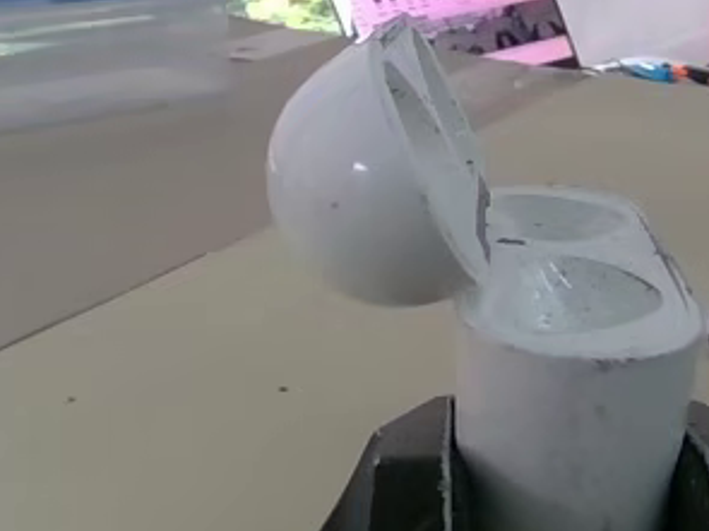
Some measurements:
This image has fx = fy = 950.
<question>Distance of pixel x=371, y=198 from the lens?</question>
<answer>2.7 in</answer>
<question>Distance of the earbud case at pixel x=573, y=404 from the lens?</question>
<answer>2.7 in</answer>
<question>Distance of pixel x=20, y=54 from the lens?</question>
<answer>21.0 in</answer>
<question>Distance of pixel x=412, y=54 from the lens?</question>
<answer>3.3 in</answer>
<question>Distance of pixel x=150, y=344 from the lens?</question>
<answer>12.5 in</answer>
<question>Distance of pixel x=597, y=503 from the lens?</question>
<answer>2.9 in</answer>
